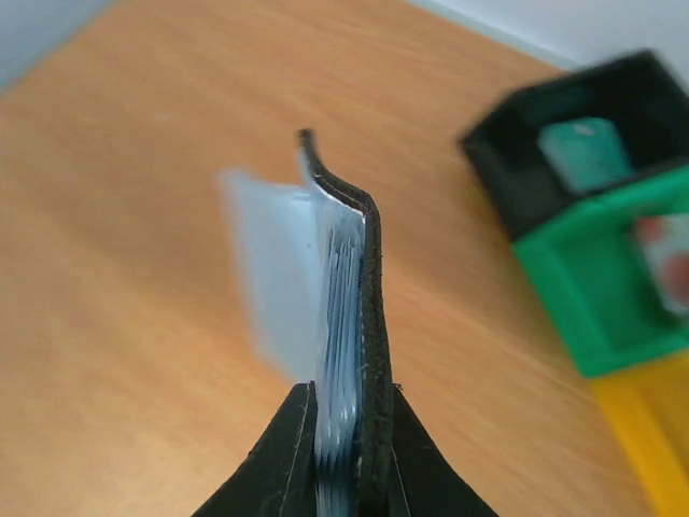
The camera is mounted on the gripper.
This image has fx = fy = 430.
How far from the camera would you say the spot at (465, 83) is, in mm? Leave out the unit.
476
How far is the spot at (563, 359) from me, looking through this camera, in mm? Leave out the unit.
356
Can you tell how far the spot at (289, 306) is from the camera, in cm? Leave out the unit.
38.8
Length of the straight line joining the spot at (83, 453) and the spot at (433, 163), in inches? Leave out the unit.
16.4
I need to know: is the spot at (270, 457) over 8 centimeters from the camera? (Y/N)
N
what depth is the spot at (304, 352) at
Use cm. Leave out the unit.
37.3
